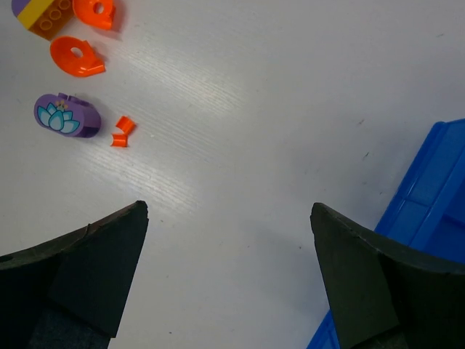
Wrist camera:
> How far is the rounded purple lego at pixel (68, 115) from where the picture was taken (inches)? Leave out the unit.
12.2
> Check which is nearer my gripper tips — the blue tray at pixel (423, 217) or the purple-and-yellow brick at pixel (42, 17).
blue tray
> Tell me the sideways offset of the rounded purple lego at pixel (68, 115) relative to the end effector. (Unit: inches)
left by 7.2
